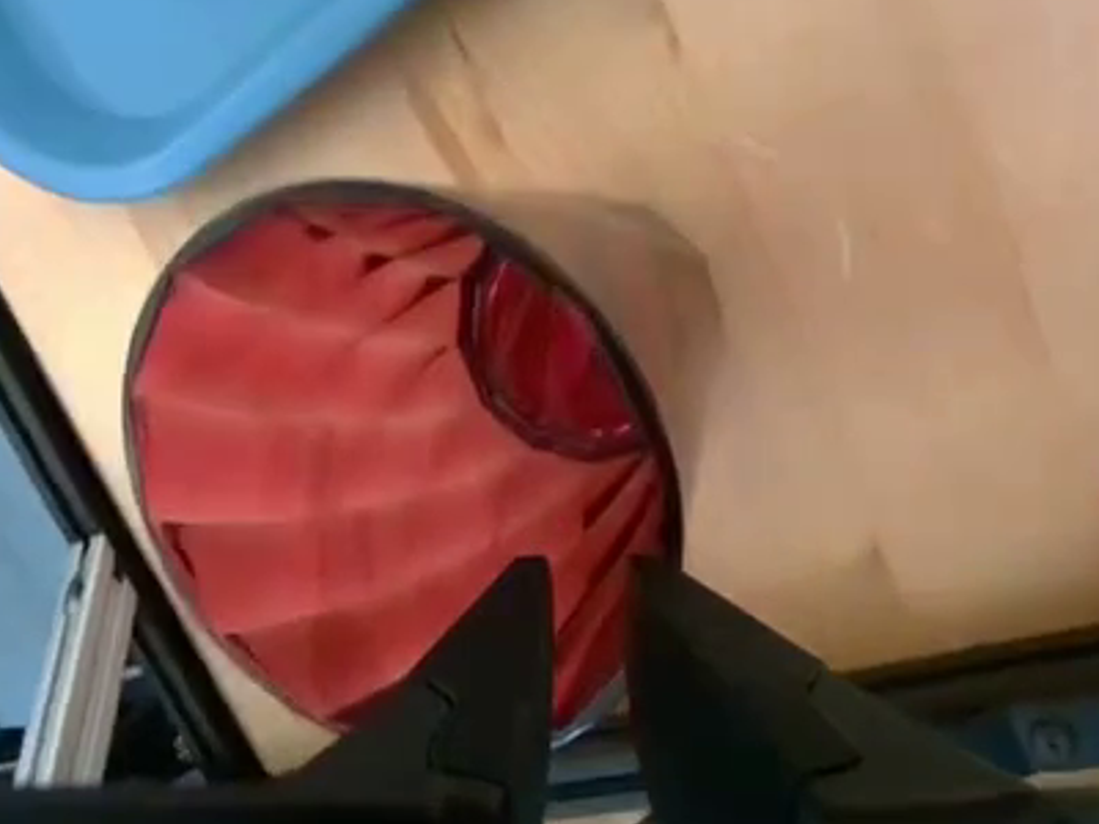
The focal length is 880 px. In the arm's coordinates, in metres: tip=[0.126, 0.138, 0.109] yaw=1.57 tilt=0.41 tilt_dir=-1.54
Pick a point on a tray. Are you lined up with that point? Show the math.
Tray: pixel (108, 64)
Going straight down, the gripper lands at: (754, 374)
Error right in the picture: about -0.177 m
Error up in the picture: about 0.070 m
Picture right, in the arm's axes = (cos(yaw), sin(yaw)) = (cos(1.57), sin(1.57)) = (0.001, 1.000)
Picture up, in the arm's axes = (-sin(yaw), cos(yaw)) = (-1.000, 0.001)
Move = error right * picture right + error up * picture up = -0.177 * (0.001, 1.000) + 0.070 * (-1.000, 0.001) = (-0.070, -0.177) m
New position = tip + move = (0.126, 0.138) + (-0.070, -0.177) = (0.056, -0.039) m
Distance to move = sqrt((-0.070)^2 + (-0.177)^2) = 0.190 m
Lined up (within 0.02 m)? 0.190 >= 0.02, so no
